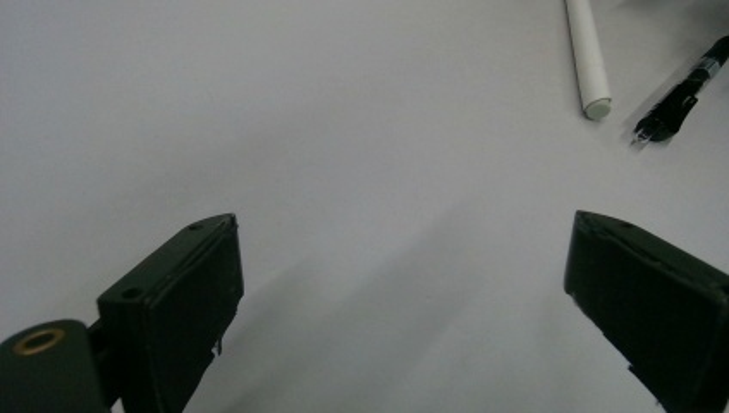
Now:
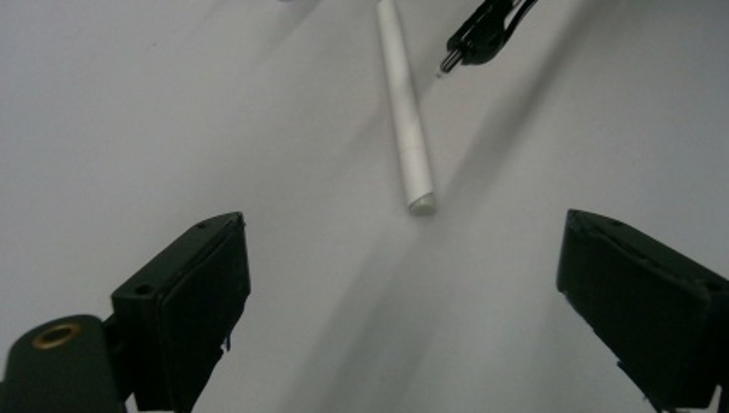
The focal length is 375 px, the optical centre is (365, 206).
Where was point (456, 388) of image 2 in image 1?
hidden
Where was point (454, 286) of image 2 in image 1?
[612, 175]
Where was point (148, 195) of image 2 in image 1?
[345, 24]
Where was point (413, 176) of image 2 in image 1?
[594, 84]
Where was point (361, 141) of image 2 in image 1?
[538, 56]
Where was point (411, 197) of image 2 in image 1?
[588, 100]
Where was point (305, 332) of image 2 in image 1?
[479, 162]
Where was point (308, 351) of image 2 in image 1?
[482, 175]
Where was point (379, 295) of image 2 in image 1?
[546, 159]
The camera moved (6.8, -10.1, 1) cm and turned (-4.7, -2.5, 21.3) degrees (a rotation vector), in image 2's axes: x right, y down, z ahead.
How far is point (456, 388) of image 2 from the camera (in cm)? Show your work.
Match in image 1: hidden, so can't triangulate
Estimated depth ≈ 13.5 cm
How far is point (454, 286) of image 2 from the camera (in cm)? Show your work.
Match in image 1: (612, 175)
Lens distortion: small
Corrected for the turn = (612, 175) rotated by (4.7, 2.5, -21.3) degrees = (606, 47)
Parallax in y = 47 - 286 = -239 px
Pixels from centre = 47 - 206 = -159 px
Depth = (focal length × move down - pixels from centre × move ahead) / parallax = (375 × (-10.1) - (-159) × 1) / (-239) = (-3787.5 - (-159)) / (-239) = -3628.5 / (-239) = 15.2 cm
